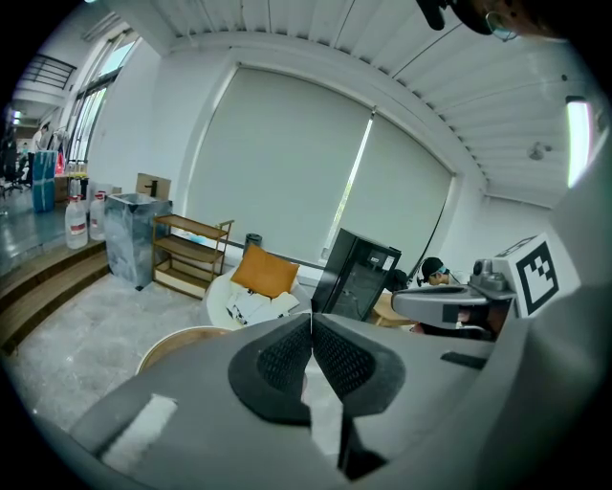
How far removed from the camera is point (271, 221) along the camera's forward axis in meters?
1.569

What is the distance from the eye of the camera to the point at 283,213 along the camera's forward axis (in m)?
1.562

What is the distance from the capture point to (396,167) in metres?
1.554

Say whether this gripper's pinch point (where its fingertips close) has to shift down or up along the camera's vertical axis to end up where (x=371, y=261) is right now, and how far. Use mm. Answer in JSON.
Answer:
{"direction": "down", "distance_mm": 76}

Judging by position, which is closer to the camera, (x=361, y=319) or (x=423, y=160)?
(x=361, y=319)

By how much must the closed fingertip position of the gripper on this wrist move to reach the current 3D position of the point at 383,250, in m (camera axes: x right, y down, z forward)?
(0.512, -0.004, 0.819)

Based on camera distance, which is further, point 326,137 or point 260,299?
point 326,137

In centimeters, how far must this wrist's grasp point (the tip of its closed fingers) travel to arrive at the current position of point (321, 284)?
122.7

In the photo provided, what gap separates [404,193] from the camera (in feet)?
5.492

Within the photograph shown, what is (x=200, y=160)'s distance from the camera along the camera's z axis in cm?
124.4

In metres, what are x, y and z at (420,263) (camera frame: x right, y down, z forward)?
(1.902, 0.352, 2.091)

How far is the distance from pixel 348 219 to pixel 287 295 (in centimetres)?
109.7

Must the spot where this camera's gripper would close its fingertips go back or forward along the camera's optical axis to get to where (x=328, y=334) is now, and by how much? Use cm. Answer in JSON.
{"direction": "back", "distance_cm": 2.3}

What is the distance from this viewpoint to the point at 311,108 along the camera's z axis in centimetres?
124.4

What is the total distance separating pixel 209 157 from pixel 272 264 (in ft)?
4.438

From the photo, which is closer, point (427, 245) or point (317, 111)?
point (317, 111)

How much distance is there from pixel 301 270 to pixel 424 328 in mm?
1589

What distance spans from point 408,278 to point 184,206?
10.980 ft

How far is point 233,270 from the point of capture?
4.063ft

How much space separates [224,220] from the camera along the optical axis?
148.8 centimetres

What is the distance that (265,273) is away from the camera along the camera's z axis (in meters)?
1.269

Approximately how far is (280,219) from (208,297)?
1033 mm

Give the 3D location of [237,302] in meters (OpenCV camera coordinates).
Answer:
(-0.571, 0.483, 1.046)

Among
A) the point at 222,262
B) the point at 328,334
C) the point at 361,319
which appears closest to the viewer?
the point at 328,334

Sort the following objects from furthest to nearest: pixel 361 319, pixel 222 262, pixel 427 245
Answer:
pixel 427 245 → pixel 222 262 → pixel 361 319

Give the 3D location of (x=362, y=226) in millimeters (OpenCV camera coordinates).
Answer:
(679, -209, 1733)

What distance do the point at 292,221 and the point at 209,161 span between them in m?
1.150
